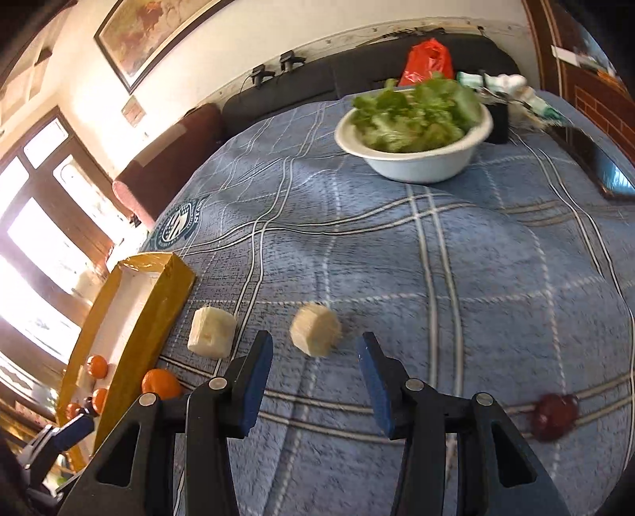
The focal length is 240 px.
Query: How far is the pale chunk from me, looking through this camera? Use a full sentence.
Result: The depth of the pale chunk is 13.6 centimetres.
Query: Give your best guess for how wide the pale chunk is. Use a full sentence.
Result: Width-wise, the pale chunk comes in at 3.1 centimetres.
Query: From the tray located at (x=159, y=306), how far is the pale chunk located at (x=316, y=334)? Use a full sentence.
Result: The estimated distance from the pale chunk to the tray is 17.2 centimetres.
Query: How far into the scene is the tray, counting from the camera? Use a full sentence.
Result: The depth of the tray is 20.9 centimetres.
